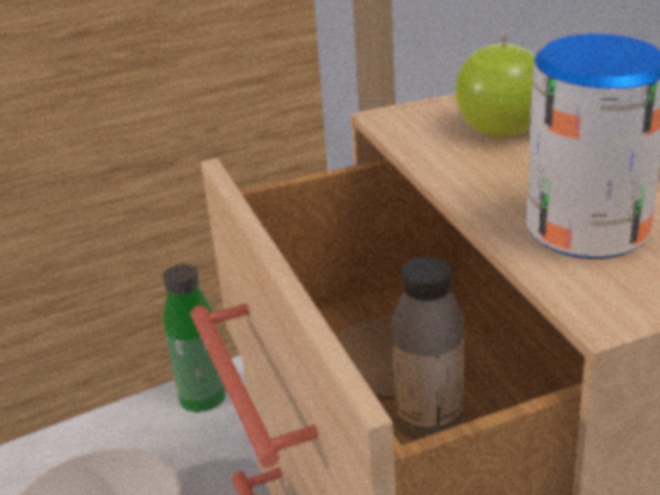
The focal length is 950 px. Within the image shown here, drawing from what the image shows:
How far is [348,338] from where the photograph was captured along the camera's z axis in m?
0.726

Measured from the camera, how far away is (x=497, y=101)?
2.081 ft

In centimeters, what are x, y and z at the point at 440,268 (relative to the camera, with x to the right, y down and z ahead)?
(6.8, 1.3, 58.4)

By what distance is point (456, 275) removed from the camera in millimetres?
796

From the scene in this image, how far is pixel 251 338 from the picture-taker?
0.668m

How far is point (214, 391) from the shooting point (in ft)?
3.012

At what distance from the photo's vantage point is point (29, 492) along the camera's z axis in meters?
0.797

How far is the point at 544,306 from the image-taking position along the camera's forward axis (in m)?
0.494

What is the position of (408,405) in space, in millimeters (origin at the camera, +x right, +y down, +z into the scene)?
(51, 102, 618)

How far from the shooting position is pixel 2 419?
4.287 ft

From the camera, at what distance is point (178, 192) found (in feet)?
4.191
